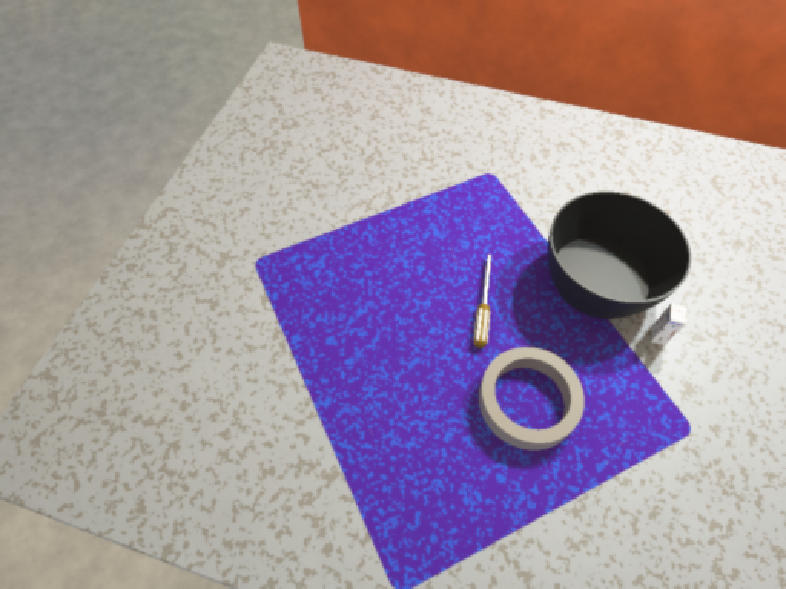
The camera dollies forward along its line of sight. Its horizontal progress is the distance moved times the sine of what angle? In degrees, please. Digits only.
31
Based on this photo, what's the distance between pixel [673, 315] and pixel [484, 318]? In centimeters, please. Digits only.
19.2
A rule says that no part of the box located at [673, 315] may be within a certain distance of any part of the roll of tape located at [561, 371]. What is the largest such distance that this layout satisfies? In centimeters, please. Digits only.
10.9
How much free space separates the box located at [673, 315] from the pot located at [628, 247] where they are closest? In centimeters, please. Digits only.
0.6
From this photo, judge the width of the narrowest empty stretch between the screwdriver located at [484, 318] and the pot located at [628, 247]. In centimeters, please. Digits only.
6.5
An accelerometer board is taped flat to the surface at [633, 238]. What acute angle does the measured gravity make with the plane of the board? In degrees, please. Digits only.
21
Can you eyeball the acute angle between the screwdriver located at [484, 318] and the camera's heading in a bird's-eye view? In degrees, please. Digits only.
10
